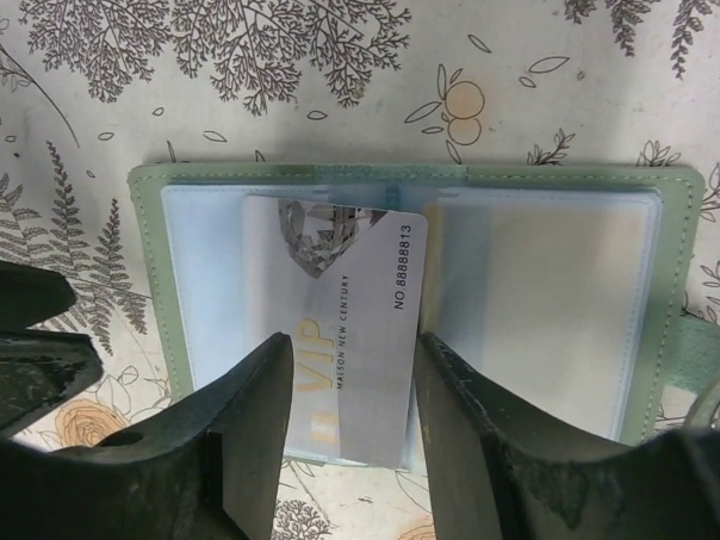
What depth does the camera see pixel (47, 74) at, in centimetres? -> 16.1 centimetres
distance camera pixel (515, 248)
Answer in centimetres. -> 14.7 centimetres
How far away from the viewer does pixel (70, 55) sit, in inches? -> 6.2 inches
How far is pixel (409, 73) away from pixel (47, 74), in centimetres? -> 11.4 centimetres
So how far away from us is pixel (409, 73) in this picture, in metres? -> 0.138 metres
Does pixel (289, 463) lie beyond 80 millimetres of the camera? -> yep
